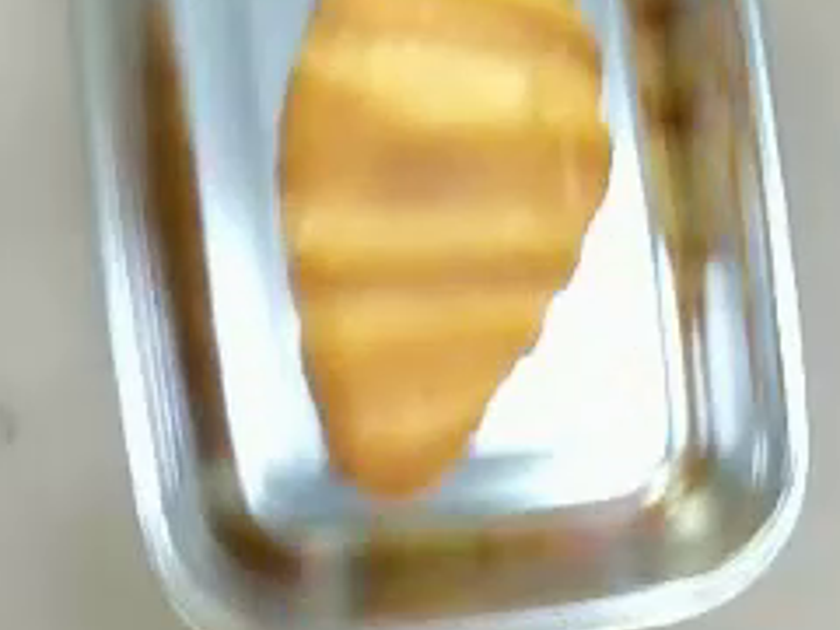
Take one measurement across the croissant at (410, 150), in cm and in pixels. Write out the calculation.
True size ≈ 6.5 cm
Endpoints: (281, 150), (610, 150)
Size in the image = 610 - 281 = 329 px
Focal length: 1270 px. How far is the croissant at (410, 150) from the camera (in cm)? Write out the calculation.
Distance from the camera = focal length · true size / size in the image = 1270 · 6.5 / 329 = 25.1 cm
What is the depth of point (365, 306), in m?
0.250
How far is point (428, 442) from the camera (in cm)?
25.9
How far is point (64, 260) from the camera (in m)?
0.285
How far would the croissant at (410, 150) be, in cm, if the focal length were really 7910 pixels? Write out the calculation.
Distance from the camera = focal length · true size / size in the image = 7910 · 6.5 / 329 = 156.3 cm
